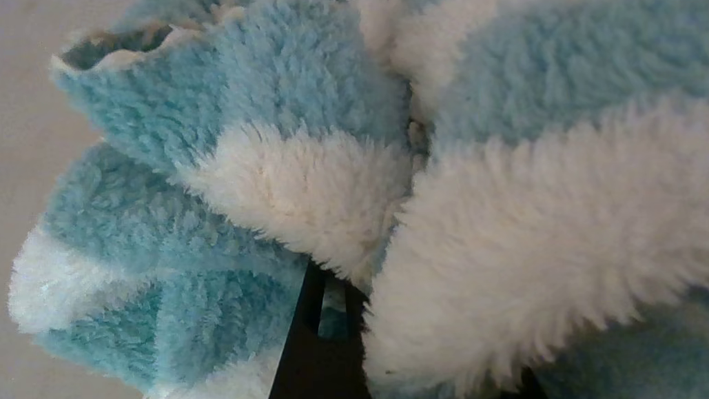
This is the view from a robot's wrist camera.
Relative to the camera, pixel (74,9) sits at a depth of 0.239 m.
From the viewpoint of this photo, pixel (54,150) is 0.205 m away.
Depth-wise, pixel (35,65) exceeds pixel (96,384) by 0.057 m.
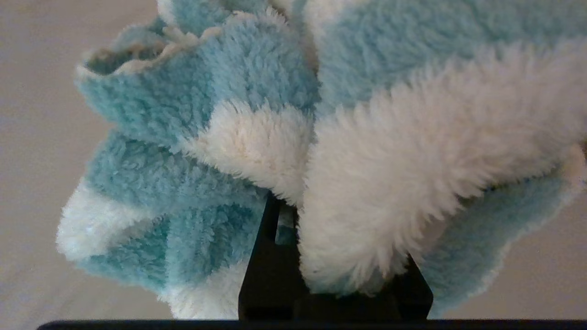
Relative to the camera, pixel (45,48) sits at a depth of 0.200 m.
From the viewpoint of this photo, pixel (527,244) is 0.178 m away.
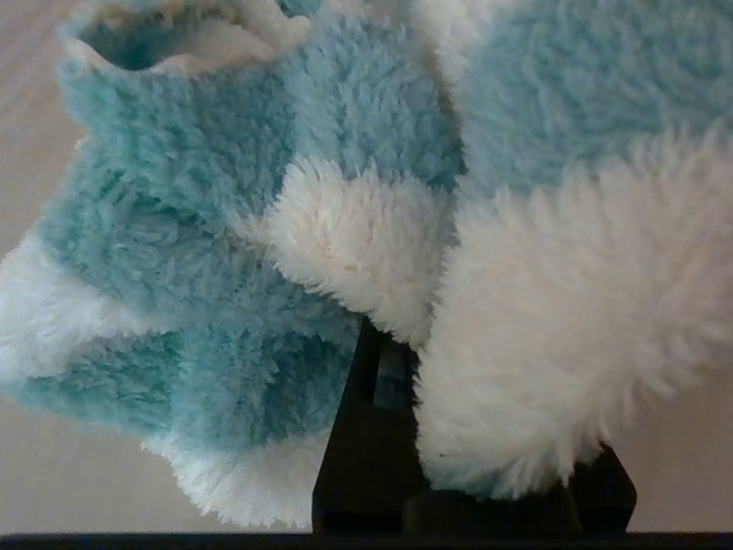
Relative to the camera, pixel (710,412) sits at a depth of 0.145 m.
From the viewpoint of this photo, pixel (2,504) is 0.142 m away.
